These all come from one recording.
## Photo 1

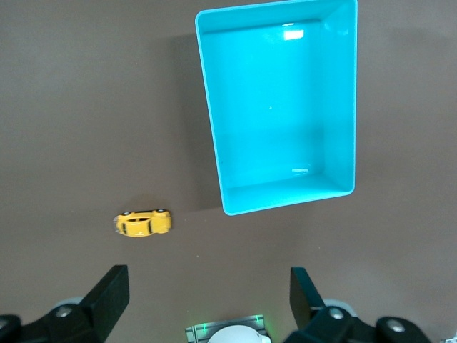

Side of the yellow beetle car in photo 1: left.
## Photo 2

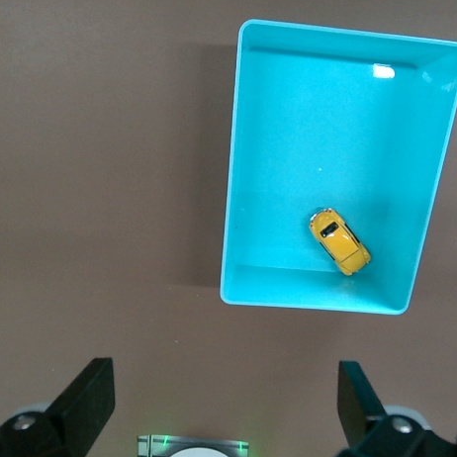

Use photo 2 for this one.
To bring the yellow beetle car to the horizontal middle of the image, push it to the left.
